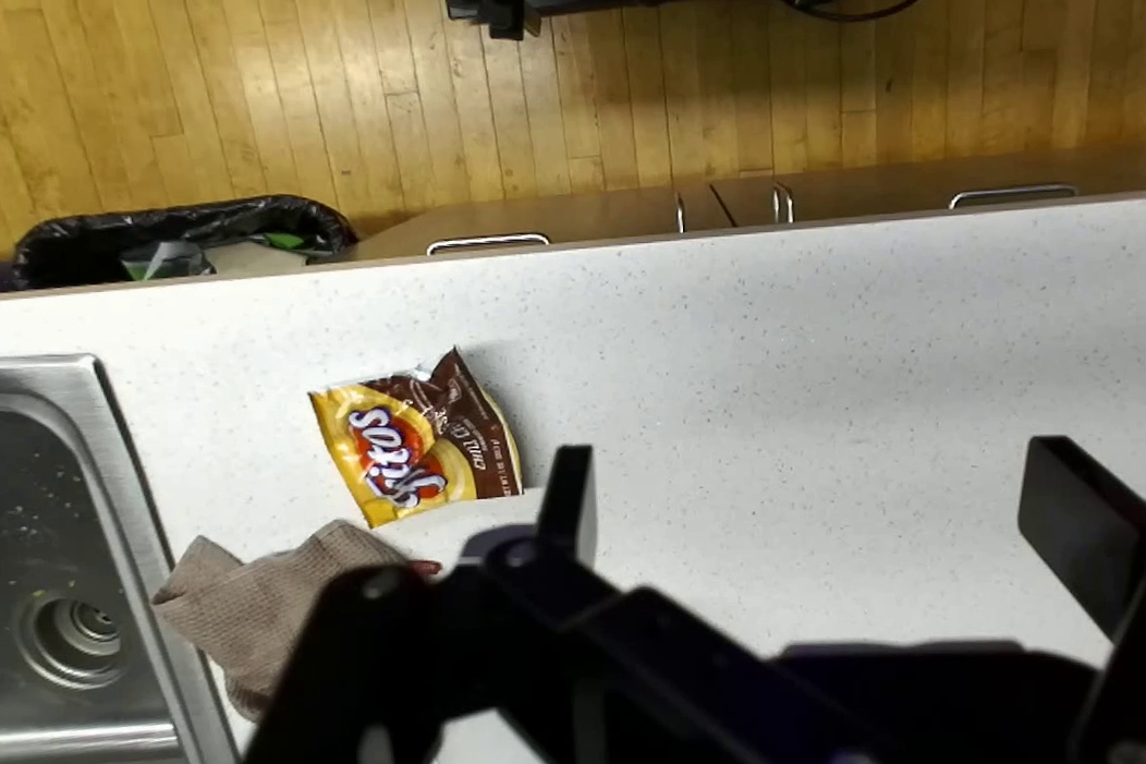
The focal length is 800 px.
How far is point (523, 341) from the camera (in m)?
0.562
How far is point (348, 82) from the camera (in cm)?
133.2
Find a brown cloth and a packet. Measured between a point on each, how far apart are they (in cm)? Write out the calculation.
Brown cloth: at (233, 603), depth: about 57.3 cm
Packet: at (417, 437), depth: about 54.6 cm
Difference in the image plane: about 18.4 cm
Depth difference = 57.3 - 54.6 = 2.7 cm
Straight-line distance = sqrt(difference in the image plane^2 + depth difference^2) = sqrt(18.4^2 + 2.7^2) = 18.6 cm
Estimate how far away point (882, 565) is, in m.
0.620
